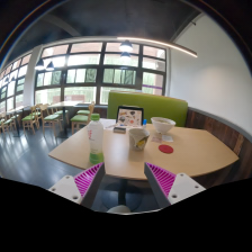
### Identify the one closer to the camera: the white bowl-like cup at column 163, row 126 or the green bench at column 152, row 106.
The white bowl-like cup.

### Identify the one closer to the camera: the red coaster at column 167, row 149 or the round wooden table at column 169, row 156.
The round wooden table.

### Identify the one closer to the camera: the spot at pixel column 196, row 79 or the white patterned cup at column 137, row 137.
The white patterned cup at column 137, row 137.

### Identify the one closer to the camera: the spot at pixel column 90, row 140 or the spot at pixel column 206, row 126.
The spot at pixel column 90, row 140.

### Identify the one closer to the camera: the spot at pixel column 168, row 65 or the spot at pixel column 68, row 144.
The spot at pixel column 68, row 144.

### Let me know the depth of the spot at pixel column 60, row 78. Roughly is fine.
Approximately 2600 millimetres.

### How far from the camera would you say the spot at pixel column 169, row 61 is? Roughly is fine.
Approximately 2544 millimetres.

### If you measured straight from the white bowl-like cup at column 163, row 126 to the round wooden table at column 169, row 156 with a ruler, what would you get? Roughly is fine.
Approximately 278 millimetres.

